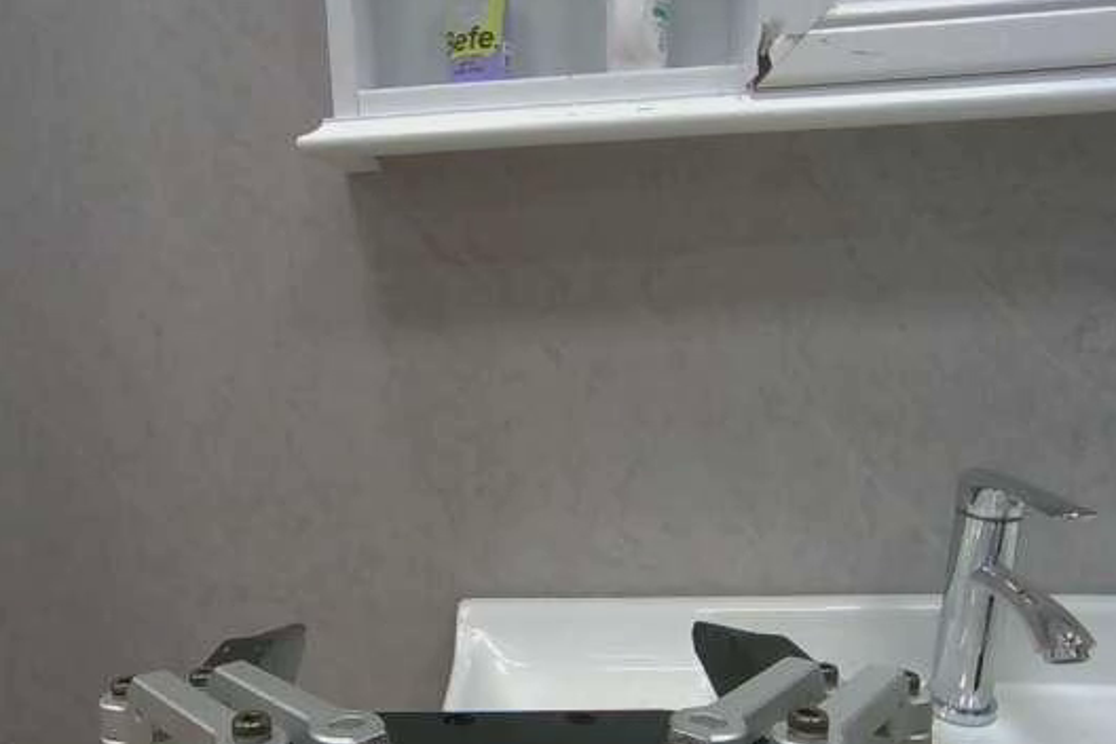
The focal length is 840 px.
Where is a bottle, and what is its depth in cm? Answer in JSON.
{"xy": [476, 34], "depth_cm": 55.0}
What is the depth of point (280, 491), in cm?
73.5
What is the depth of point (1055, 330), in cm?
63.6
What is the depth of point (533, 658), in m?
0.692
